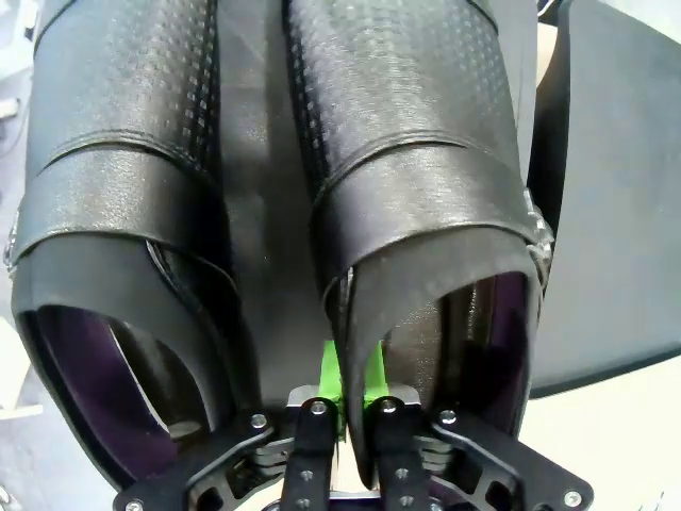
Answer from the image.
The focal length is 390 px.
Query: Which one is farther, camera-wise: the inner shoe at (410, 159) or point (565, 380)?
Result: point (565, 380)
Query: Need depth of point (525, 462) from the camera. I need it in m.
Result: approximately 0.078 m
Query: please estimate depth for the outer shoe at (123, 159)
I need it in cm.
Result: approximately 8.3 cm
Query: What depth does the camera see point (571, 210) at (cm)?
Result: approximately 18.6 cm
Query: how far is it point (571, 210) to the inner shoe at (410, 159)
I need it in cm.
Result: approximately 14.2 cm
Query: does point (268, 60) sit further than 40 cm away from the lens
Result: no
